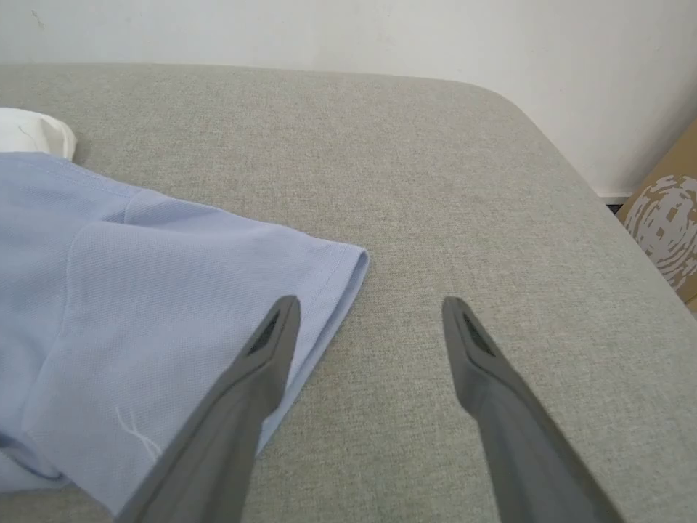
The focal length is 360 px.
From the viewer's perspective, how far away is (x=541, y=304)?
0.196 m

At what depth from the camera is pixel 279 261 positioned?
19.1cm

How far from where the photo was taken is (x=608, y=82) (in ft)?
1.862

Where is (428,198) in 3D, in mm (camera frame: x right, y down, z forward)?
(55, -43, 243)

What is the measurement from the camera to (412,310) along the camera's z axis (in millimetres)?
183

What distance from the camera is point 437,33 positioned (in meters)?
0.502

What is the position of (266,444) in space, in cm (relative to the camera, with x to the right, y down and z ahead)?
(-3.3, 7.4, 14.1)

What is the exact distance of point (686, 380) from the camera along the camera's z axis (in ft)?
0.576

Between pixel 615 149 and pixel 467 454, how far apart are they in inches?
30.17

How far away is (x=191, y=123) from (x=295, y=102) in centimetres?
8.8

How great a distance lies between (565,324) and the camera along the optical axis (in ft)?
0.623

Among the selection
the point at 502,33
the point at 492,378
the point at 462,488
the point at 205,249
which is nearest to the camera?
the point at 492,378

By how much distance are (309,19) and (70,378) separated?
494 millimetres

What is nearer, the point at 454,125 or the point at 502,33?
the point at 454,125

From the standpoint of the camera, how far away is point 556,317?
19.2cm

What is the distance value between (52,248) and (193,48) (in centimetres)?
42.4

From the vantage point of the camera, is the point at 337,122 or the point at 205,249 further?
the point at 337,122
